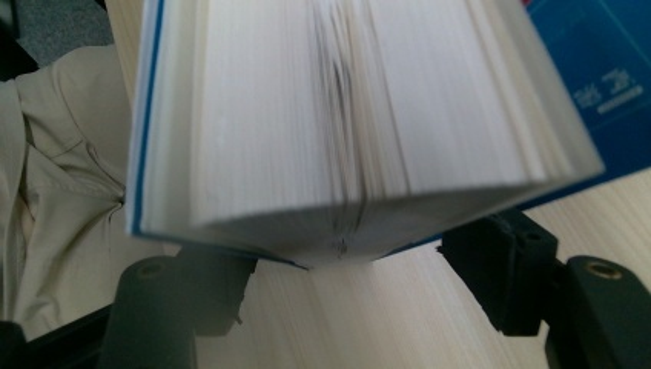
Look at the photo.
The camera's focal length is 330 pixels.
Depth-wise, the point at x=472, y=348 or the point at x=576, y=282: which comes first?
The closer one is the point at x=576, y=282.

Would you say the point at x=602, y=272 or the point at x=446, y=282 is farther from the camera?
The point at x=446, y=282, it's more distant.

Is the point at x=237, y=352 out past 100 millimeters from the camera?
yes

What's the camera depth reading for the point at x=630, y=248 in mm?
Roughly 268 millimeters from the viewpoint.

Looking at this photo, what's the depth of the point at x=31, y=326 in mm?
I'd estimate 311 millimeters.

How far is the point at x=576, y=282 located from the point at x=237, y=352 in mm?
That's roughly 251 millimeters.

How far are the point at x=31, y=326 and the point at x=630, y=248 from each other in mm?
About 530 millimeters apart.

